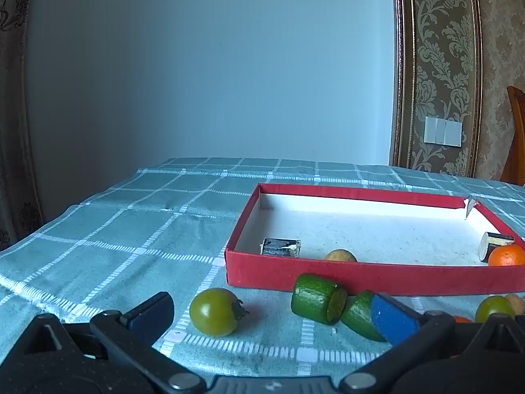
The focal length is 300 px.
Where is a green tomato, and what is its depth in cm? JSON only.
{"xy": [217, 311], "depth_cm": 18.1}
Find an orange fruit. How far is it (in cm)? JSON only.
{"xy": [508, 254], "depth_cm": 22.2}
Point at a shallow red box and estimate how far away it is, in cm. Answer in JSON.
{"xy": [370, 222], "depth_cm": 36.5}
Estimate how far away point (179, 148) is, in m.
0.878
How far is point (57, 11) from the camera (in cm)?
61.8
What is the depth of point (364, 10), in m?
0.762
